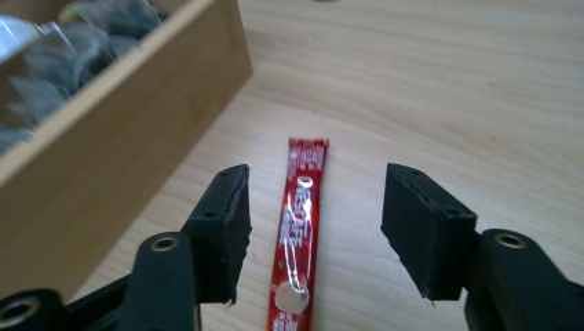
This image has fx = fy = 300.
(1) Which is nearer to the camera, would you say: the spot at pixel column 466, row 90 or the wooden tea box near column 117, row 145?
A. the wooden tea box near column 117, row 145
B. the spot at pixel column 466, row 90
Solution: A.
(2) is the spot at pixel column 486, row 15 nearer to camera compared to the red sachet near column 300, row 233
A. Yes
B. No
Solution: B.
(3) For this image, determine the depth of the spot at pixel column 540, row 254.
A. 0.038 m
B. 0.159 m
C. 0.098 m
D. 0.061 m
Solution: D.
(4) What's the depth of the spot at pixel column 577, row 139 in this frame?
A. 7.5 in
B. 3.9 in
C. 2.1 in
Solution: A.
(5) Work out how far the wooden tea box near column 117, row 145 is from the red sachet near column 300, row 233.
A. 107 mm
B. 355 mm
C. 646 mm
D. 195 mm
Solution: A.
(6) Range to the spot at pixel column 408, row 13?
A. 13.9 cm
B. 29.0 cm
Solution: B.
